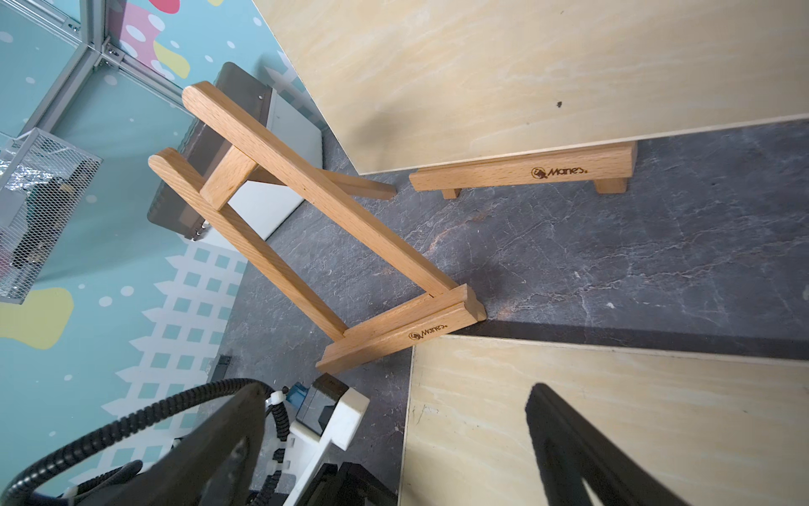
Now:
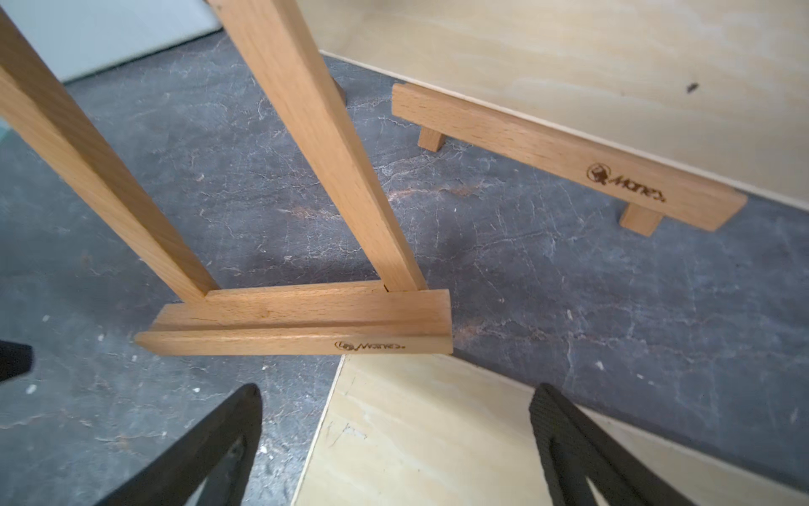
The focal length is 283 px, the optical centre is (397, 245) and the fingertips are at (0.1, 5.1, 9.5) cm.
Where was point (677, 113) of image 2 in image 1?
[564, 118]
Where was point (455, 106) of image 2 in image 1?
[443, 172]
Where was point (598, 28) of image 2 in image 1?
[492, 102]
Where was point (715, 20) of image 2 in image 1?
[542, 73]
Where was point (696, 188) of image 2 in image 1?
[595, 156]
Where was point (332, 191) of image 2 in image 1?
[377, 251]
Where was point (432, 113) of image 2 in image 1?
[434, 181]
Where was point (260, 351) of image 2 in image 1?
[374, 355]
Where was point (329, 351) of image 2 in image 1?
[407, 343]
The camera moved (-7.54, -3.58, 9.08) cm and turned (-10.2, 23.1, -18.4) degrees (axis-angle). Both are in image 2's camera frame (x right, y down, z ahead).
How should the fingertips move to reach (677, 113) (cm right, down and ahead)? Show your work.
Match in image 1: (564, 118)
Lens distortion: small
With the camera's turn undone = (564, 118) rotated by (10.2, -23.1, 18.4) degrees = (477, 118)
Shift in x = 477 − 677 = -200 px
Pixels from centre = 477 − 397 = 80 px
Depth = (focal length × move right − pixels from centre × move ahead) / shift = (283 × (-7.54) − 80 × 9.08) / (-200) = (-2133.82 − 726.4) / (-200) = -2860.22 / (-200) = 14.3 cm
Right of the camera ≈ 14.2 cm
Down from the camera ≈ -6.3 cm
From the fingertips = (right, down, depth) − fingertips = (14.2, -6.3, 14.3) − (0.1, 5.1, 9.5) = (14.1, -11.4, 4.8) cm
Would closing now pinch that exact spot? no
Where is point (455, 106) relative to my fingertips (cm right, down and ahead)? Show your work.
Match in image 1: (443, 172)
Lens distortion: small
With the camera's turn undone = (443, 172) rotated by (10.2, -23.1, 18.4) degrees = (359, 116)
Shift in x = 359 − 455 = -96 px
Pixels from centre = 359 − 397 = -38 px
Depth = (focal length × move right − pixels from centre × move ahead) / shift = (283 × (-7.54) − (-38) × 9.08) / (-96) = (-2133.82 − (-345.04)) / (-96) = -1788.78 / (-96) = 18.6 cm
Right of the camera ≈ 3.8 cm
Down from the camera ≈ -8.5 cm
From the fingertips = (right, down, depth) − fingertips = (3.8, -8.5, 18.6) − (0.1, 5.1, 9.5) = (3.7, -13.6, 9.1) cm
Would closing now pinch that exact spot? no
